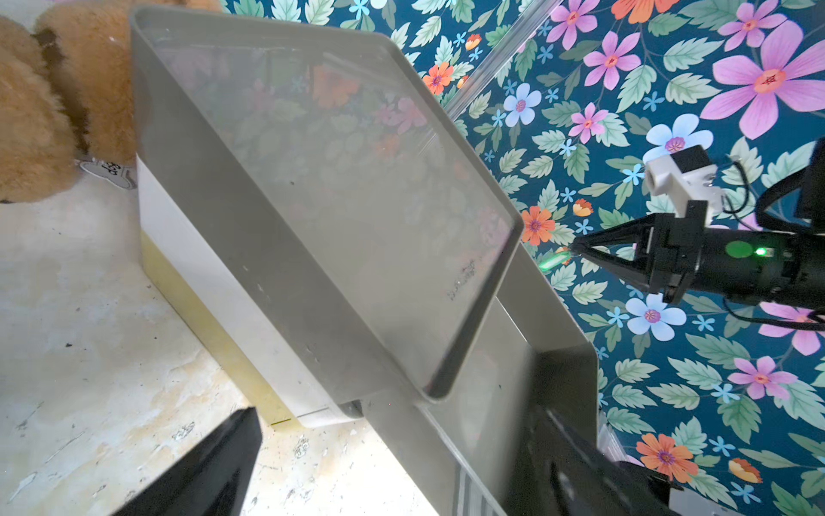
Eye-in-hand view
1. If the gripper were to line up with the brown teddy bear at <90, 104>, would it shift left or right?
left
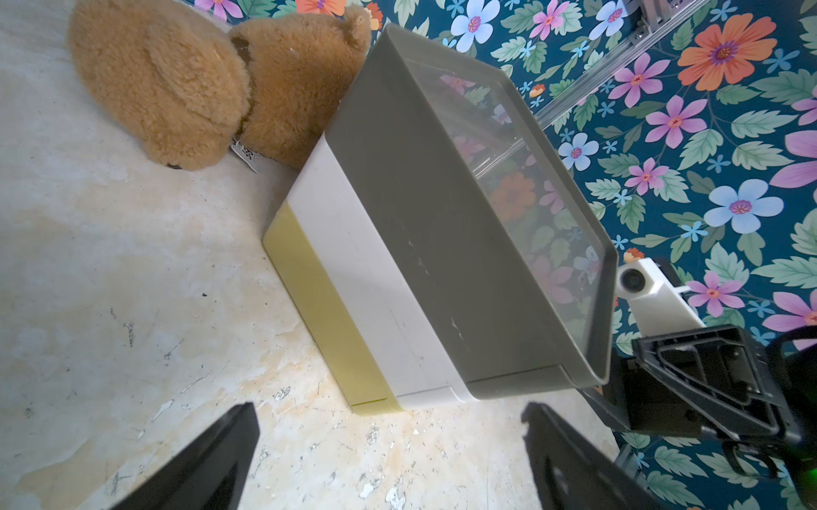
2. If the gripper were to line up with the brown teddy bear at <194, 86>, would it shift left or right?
left
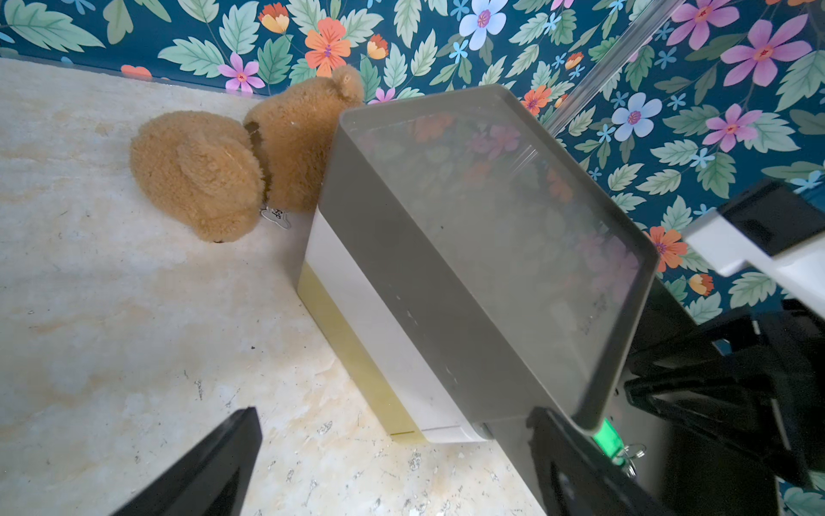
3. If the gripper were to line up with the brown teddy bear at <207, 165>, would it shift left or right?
left
